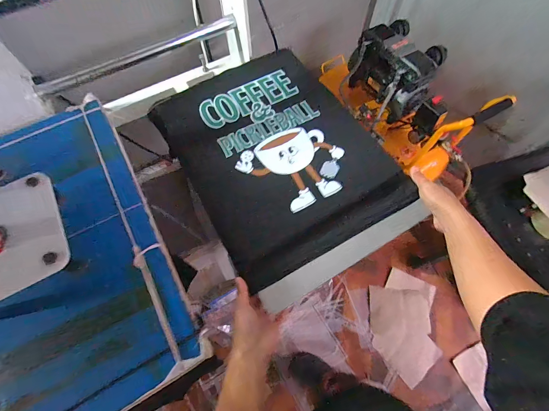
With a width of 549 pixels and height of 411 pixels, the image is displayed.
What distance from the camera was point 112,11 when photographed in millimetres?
801

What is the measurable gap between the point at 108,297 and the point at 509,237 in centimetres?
120.1

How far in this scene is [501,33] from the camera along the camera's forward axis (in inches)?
38.81

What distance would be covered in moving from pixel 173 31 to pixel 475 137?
1284 mm

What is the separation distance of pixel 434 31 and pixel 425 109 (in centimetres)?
45.0

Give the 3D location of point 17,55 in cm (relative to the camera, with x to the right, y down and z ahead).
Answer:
(-60.4, -35.5, 65.2)

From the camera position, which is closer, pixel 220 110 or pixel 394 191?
pixel 394 191

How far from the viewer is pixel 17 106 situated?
0.59m

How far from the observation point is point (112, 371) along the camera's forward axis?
47.3 cm

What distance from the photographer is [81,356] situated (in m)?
0.46

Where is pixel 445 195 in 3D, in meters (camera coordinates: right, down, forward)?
(0.303, -0.017, 0.491)

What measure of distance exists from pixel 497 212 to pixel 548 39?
58.0 cm

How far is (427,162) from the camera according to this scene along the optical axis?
3.277 feet

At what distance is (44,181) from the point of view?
46.8 centimetres

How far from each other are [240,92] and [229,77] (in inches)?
3.14

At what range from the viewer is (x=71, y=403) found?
0.43 m

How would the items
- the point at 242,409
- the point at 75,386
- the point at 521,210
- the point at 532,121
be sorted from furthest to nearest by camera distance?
the point at 532,121 → the point at 521,210 → the point at 75,386 → the point at 242,409

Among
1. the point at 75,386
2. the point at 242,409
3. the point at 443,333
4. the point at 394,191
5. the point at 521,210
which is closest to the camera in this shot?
the point at 242,409

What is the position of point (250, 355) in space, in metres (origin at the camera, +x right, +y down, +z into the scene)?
(-0.036, 0.226, 0.419)

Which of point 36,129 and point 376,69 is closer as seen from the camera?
point 36,129

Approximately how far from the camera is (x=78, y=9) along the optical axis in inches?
29.11

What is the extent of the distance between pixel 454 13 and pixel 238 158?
42.43 inches

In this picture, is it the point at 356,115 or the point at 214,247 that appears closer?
the point at 214,247
